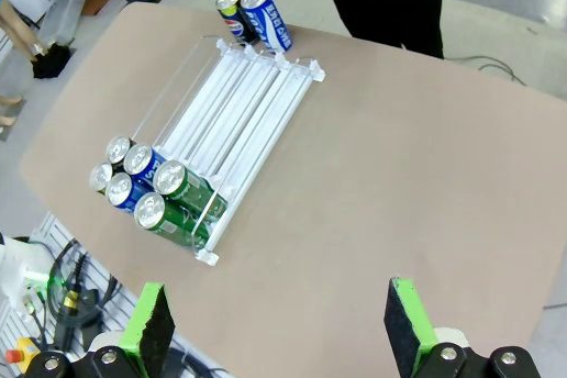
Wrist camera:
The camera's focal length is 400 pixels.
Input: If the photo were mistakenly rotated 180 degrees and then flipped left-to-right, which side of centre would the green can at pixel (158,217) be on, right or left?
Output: Left.
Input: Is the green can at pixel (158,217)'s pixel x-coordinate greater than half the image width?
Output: No.
